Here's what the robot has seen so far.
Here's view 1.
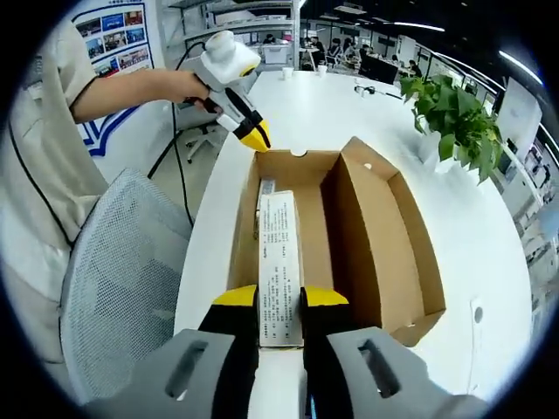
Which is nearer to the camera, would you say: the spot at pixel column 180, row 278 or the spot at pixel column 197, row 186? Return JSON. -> {"result": "spot at pixel column 180, row 278"}
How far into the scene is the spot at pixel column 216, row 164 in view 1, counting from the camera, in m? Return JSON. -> {"result_m": 0.431}
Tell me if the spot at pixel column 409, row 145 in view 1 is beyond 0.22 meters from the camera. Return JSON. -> {"result": true}
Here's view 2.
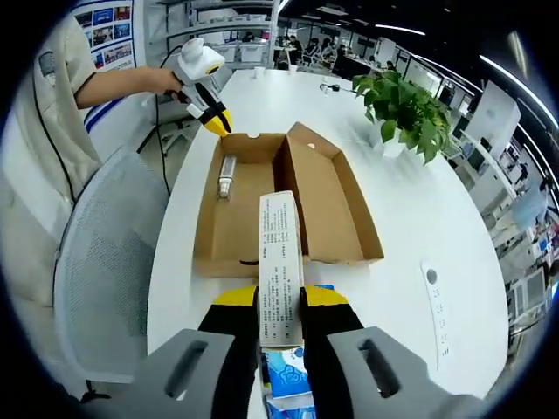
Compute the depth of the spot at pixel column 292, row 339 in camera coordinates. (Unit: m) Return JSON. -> {"result_m": 0.089}
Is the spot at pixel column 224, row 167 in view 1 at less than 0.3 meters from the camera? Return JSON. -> {"result": false}
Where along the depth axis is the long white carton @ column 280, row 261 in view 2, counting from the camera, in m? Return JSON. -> {"result_m": 0.118}
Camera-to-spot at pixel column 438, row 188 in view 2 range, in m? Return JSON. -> {"result_m": 0.501}
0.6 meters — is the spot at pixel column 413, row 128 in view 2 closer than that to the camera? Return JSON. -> {"result": true}
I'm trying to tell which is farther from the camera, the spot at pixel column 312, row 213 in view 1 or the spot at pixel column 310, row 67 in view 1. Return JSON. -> {"result": "spot at pixel column 310, row 67 in view 1"}
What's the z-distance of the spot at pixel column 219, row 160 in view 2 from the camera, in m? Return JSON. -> {"result_m": 0.375}
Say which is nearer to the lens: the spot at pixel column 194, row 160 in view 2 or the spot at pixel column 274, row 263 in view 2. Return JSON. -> {"result": "spot at pixel column 274, row 263 in view 2"}
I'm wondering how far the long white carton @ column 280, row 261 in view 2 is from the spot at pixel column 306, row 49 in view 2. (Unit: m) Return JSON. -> {"result_m": 5.923}
